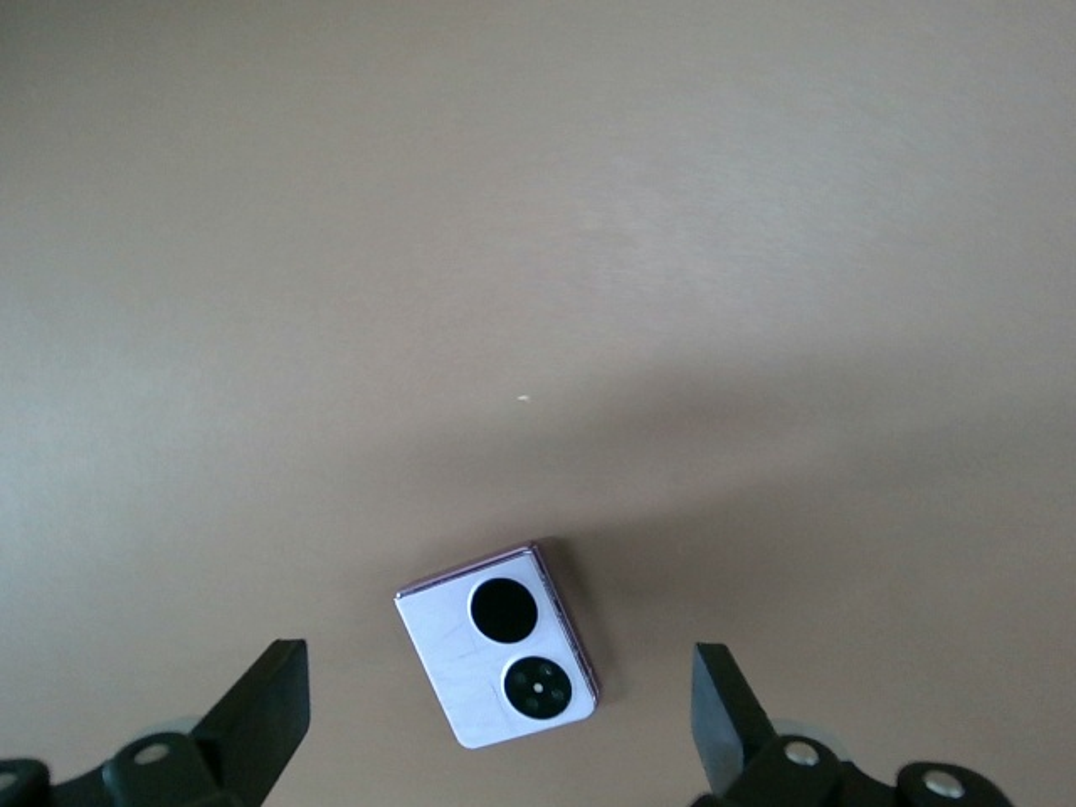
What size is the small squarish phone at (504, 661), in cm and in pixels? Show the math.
Real span ≈ 8.5 cm
Opposite edges: (463, 566), (535, 731)
Apparent span = √((535 - 463)² + (731 - 566)²) = 180 px
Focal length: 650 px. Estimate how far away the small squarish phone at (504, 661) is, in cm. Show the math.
Depth = focal length × real span / apparent span = 650 × 8.5 / 180 = 30.7 cm
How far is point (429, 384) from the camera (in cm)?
30.6
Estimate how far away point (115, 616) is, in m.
0.362
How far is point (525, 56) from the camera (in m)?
0.276
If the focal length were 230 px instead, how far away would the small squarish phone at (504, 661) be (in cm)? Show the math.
Depth = focal length × real span / apparent span = 230 × 8.5 / 180 = 10.9 cm
